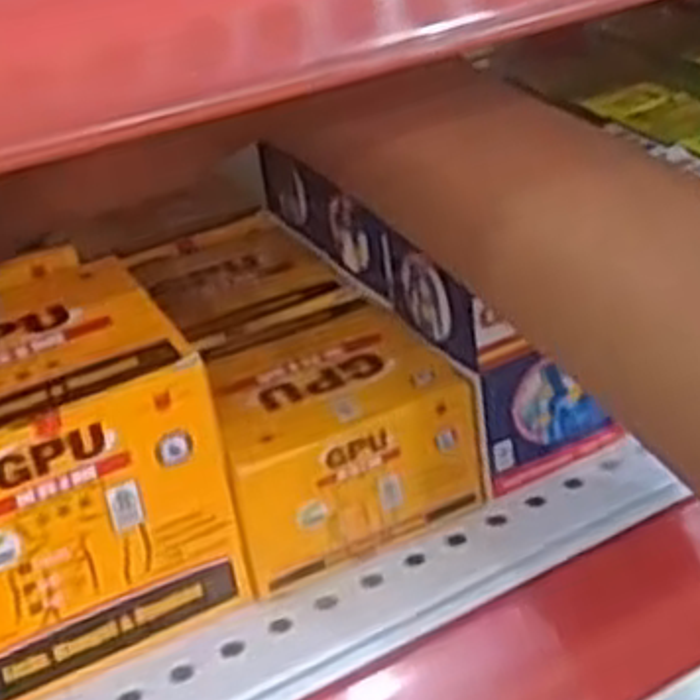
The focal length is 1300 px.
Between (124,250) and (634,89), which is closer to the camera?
(124,250)

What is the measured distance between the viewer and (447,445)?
340 mm

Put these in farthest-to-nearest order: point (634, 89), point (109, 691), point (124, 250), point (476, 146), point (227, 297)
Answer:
point (634, 89) > point (124, 250) > point (227, 297) > point (109, 691) > point (476, 146)

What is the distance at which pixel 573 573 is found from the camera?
1.103 ft

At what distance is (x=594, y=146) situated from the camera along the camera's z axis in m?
0.277

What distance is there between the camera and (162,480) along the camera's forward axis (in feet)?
1.018

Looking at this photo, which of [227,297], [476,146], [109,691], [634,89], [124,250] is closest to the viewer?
[476,146]

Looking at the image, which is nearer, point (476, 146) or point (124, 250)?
point (476, 146)

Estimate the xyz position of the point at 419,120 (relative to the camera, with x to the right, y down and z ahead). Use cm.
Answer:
(1.5, -4.9, 27.6)

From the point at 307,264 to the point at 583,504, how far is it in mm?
114

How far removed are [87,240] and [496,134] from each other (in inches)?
8.64

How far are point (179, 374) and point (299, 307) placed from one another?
84 mm

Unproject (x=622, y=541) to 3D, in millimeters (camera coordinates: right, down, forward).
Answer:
(71, 50, 339)

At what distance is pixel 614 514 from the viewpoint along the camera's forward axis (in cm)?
34.4

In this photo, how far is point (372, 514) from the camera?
33.8cm

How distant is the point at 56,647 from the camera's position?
1.041 feet

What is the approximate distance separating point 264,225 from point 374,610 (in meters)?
0.156

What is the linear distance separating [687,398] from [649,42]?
0.286m

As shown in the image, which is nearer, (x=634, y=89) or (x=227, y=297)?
(x=227, y=297)

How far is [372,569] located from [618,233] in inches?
4.78

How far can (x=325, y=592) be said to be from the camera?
339 mm

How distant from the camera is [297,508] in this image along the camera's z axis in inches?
12.97

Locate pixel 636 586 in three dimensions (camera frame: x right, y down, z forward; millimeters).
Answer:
(75, 62, 343)
